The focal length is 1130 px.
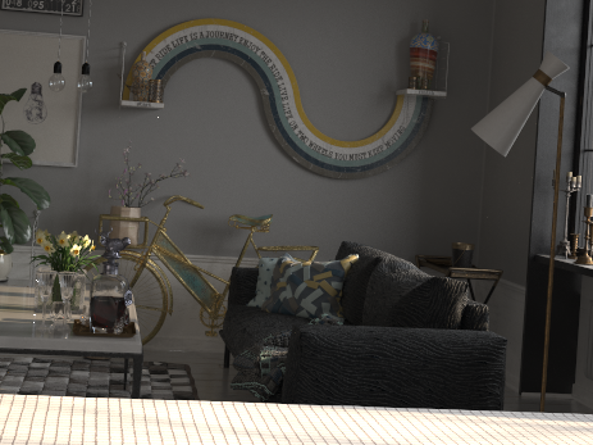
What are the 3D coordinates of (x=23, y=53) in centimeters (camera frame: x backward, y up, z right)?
(-680, 102, -165)

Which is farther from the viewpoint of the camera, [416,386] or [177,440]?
[416,386]

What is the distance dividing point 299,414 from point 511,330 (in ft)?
15.7

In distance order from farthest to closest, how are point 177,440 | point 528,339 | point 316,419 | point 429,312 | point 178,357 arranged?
point 178,357 → point 528,339 → point 429,312 → point 316,419 → point 177,440

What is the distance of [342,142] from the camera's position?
7.15m

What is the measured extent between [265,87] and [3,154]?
165 cm

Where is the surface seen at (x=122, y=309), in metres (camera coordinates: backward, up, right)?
(-4.45, -0.34, -0.68)

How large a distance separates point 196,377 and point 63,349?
2.05m

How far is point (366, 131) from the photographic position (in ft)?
23.6

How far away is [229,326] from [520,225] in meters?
1.84

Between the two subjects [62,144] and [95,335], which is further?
[62,144]

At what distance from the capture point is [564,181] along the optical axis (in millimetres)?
6411

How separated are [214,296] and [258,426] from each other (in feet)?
15.7

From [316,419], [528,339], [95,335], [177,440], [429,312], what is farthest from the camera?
[528,339]

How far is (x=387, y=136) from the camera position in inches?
283

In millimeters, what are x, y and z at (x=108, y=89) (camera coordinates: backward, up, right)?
(-6918, 820, -1158)

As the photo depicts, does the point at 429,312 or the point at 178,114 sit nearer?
the point at 429,312

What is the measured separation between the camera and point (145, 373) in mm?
6221

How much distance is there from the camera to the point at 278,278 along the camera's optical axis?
612cm

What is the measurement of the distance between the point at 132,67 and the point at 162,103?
37cm

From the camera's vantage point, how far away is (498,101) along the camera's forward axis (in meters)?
7.13

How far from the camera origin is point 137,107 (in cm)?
682

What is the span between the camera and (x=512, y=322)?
264 inches
